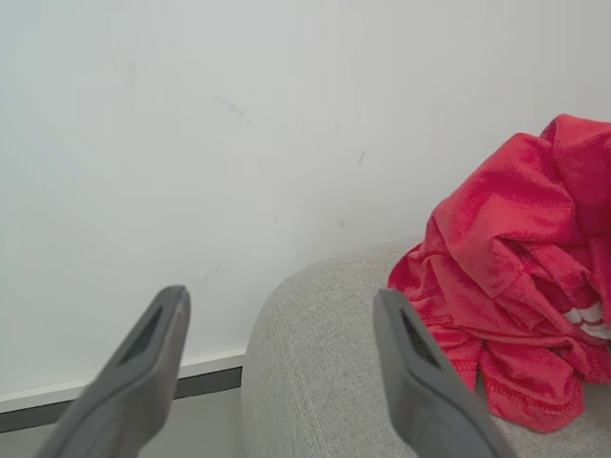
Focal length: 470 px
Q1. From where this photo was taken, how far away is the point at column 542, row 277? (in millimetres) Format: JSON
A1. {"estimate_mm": 209}

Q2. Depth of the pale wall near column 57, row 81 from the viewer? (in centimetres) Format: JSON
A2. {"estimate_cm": 50.1}

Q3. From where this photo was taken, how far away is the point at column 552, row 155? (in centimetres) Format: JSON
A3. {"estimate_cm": 21.5}

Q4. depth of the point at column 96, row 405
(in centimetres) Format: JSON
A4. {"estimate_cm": 7.0}

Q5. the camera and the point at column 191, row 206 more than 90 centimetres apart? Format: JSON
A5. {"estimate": false}

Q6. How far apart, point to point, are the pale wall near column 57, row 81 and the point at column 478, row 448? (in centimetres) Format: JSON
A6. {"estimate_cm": 55.7}

